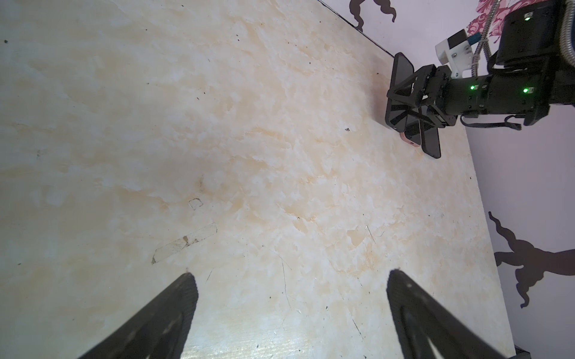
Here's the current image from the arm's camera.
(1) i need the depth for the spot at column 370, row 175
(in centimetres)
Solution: Approximately 40.4 centimetres
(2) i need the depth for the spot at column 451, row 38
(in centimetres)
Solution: Approximately 35.9 centimetres
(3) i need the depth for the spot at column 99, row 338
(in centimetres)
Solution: Approximately 17.6 centimetres
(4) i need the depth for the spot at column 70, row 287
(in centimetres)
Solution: Approximately 17.5 centimetres
